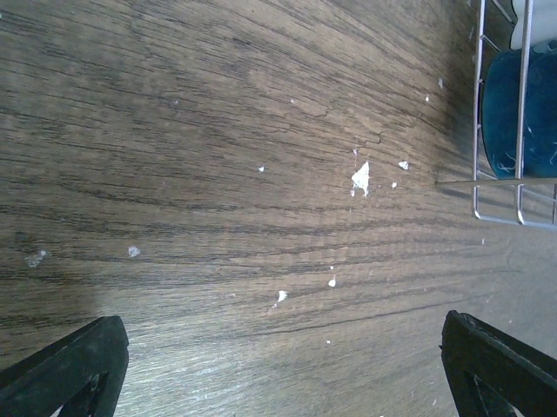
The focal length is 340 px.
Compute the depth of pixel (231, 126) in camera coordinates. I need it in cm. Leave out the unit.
13.4
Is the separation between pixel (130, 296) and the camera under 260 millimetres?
yes
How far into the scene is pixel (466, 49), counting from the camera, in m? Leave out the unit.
0.262
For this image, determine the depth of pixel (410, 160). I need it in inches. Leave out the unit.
8.5
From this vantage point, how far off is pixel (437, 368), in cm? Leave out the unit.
25.1
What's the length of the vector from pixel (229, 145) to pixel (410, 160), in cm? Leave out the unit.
13.2
